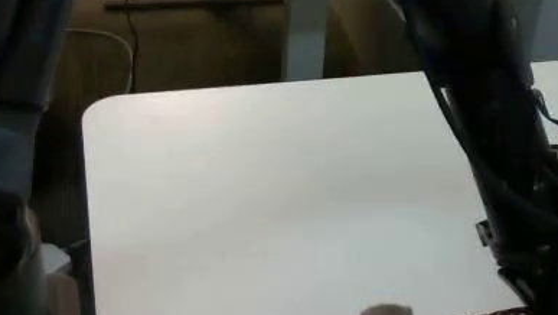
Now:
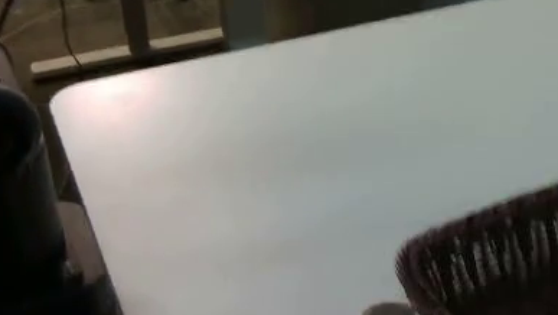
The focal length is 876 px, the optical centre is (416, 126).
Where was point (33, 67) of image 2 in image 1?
out of view
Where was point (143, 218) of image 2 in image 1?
[146, 273]
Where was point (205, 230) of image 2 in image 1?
[204, 299]
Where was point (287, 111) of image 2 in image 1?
[317, 166]
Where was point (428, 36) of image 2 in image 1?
hidden
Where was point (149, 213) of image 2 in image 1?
[154, 267]
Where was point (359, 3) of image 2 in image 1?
out of view
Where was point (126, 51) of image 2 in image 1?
out of view
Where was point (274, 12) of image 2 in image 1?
out of view
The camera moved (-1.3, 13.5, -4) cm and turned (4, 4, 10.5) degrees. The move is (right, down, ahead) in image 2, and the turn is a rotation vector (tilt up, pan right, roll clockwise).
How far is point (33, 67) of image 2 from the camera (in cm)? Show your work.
Same point in image 1: out of view, so can't triangulate
Estimated depth ≈ 235.0 cm
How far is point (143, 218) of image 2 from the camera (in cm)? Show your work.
Same point in image 1: (146, 273)
Lens distortion: small
Corrected for the turn = (146, 273) rotated by (-4, -4, -10.5) degrees = (111, 395)
Shift in y = 395 − 218 = 177 px
Pixels from centre = 395 − 126 = 269 px
Depth = (focal length × move down − pixels from centre × move ahead) / shift = (876 × 13.5 − 269 × (-4)) / 177 = (11826 − (-1076)) / 177 = 12902 / 177 = 72.9 cm
